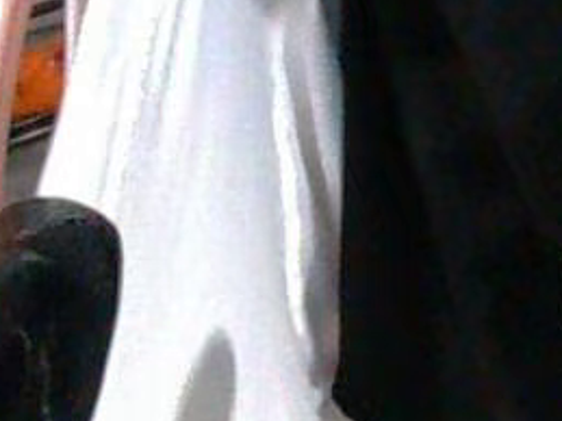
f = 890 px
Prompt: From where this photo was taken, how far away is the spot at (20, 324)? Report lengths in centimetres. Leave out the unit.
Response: 7

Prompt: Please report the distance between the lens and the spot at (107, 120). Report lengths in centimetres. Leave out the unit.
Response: 19

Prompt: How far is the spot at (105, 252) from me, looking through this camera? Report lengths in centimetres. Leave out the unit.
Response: 9

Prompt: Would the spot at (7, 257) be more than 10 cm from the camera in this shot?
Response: No.

